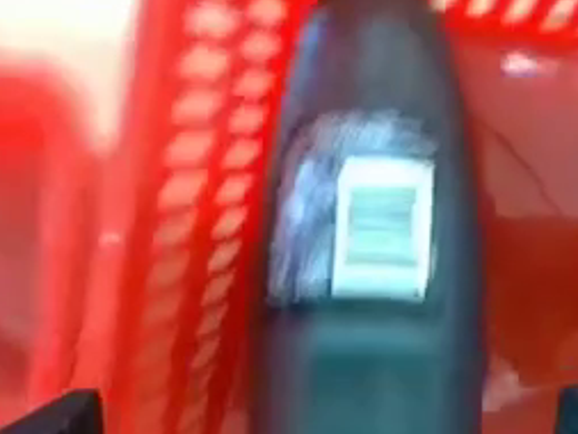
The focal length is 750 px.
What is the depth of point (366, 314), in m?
0.129
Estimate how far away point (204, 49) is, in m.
0.117
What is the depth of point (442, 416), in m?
0.131
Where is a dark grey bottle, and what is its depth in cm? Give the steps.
Pixel: (364, 352)
Edge pixels: (263, 299), (480, 299)
Span in the image = 480 − 263 = 217 px
True span ≈ 3.9 cm
Distance from the camera = focal length × true span ÷ span in the image = 750 × 3.9 ÷ 217 = 13.5 cm
